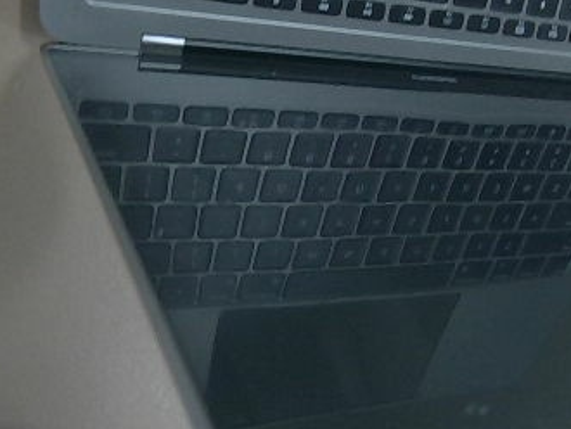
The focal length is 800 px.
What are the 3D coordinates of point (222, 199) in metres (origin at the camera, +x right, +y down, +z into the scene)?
(-0.014, -0.003, 0.185)

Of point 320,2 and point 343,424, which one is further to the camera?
point 320,2

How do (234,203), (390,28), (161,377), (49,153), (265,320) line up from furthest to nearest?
1. (161,377)
2. (390,28)
3. (49,153)
4. (234,203)
5. (265,320)

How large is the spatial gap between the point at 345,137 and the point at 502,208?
0.053 meters

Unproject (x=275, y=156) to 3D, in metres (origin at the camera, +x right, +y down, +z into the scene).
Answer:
(-0.003, -0.016, 0.216)

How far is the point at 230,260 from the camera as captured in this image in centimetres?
16.0

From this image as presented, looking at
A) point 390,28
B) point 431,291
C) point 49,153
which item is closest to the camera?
point 431,291

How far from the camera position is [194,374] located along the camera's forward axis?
0.127m

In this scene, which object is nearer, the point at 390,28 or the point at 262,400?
the point at 262,400

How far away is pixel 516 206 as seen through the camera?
215 millimetres

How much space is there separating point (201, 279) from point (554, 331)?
0.070 metres

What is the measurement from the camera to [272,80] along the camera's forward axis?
11.07 inches

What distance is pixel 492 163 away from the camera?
245 millimetres

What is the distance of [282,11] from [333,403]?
0.196 m

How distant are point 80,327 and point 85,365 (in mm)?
18

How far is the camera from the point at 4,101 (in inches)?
10.74

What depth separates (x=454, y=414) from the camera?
0.129m

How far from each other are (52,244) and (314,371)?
18.9 cm

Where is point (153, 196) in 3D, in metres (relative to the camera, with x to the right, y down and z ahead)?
(-0.029, -0.004, 0.181)

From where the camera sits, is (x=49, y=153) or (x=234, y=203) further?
(x=49, y=153)

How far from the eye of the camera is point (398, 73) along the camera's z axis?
32.2cm

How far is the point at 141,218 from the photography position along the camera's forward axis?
17.0cm
